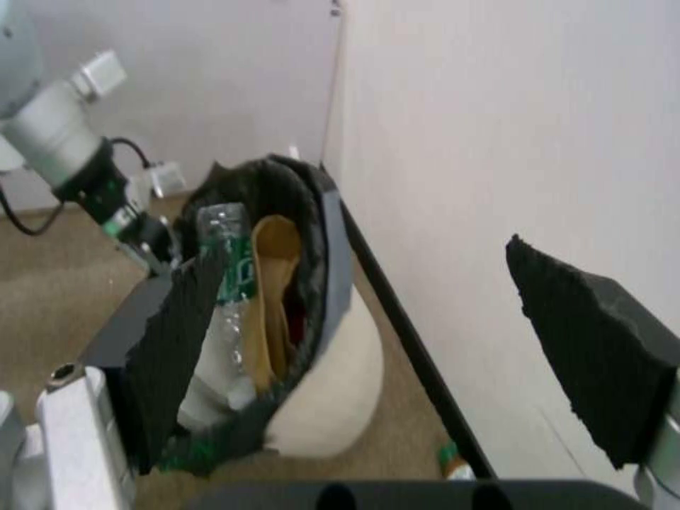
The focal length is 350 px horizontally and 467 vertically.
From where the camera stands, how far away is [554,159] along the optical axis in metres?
0.462

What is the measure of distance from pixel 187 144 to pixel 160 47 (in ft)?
0.582

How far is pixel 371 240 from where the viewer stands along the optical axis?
900 mm

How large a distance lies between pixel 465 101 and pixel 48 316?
81.6 centimetres

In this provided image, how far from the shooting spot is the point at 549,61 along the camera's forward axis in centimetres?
45.0

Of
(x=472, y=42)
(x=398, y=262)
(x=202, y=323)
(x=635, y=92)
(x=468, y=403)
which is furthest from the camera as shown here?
(x=398, y=262)

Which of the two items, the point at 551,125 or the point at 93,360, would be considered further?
the point at 551,125

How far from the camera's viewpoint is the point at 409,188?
29.00 inches

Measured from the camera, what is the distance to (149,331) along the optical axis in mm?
81

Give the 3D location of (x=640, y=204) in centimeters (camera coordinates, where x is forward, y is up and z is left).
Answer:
(38.5, 4.2, -33.3)

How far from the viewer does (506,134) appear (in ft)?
1.700

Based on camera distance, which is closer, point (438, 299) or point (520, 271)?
point (520, 271)

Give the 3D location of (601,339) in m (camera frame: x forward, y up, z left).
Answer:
(0.085, -0.016, -0.064)

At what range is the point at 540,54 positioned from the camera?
45.8cm

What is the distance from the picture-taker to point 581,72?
41.8cm

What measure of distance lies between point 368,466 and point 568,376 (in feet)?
1.946

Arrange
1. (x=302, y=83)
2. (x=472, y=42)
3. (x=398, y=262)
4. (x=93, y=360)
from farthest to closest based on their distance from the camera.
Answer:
1. (x=302, y=83)
2. (x=398, y=262)
3. (x=472, y=42)
4. (x=93, y=360)

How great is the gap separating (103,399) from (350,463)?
24.51 inches

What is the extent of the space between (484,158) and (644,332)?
0.523m

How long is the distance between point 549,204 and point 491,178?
0.097 m

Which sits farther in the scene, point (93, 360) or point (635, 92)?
point (635, 92)

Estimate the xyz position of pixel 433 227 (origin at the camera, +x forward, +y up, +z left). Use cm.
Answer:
(68.6, 4.1, -18.3)

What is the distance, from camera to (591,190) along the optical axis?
426mm
